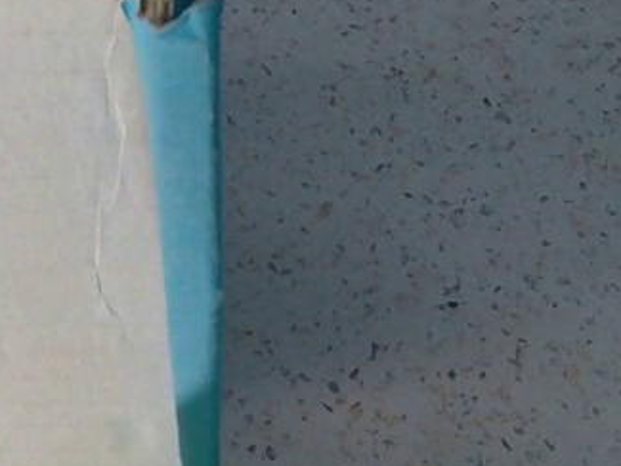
how far away is the thin blue side wall at [192, 296] from the point at [459, 73]
Use millimeters. Format: JSON

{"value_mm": 207}

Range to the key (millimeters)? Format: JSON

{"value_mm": null}

